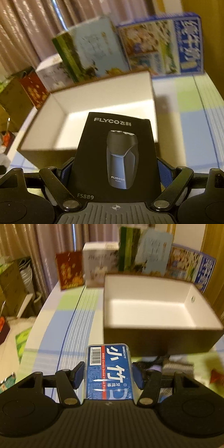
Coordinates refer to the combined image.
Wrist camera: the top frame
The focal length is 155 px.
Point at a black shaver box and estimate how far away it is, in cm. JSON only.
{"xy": [116, 157], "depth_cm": 11.8}
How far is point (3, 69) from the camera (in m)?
1.496
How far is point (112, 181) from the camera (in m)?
0.105
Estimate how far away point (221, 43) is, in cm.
47.0
